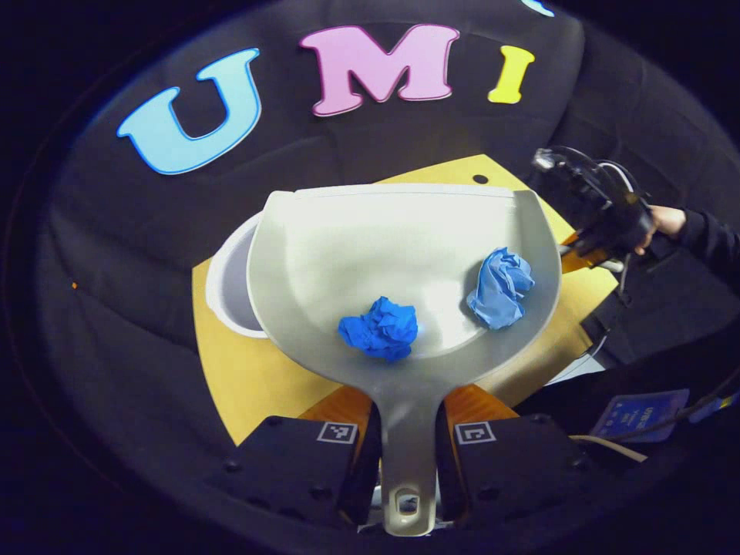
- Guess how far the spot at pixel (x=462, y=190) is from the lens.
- 15.8 cm
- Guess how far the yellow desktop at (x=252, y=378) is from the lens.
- 46.6 cm
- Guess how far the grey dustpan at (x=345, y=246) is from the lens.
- 16.6 cm
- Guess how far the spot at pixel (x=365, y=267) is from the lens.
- 16.2 cm
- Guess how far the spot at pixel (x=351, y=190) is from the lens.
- 16.9 cm
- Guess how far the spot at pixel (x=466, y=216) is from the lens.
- 15.7 cm
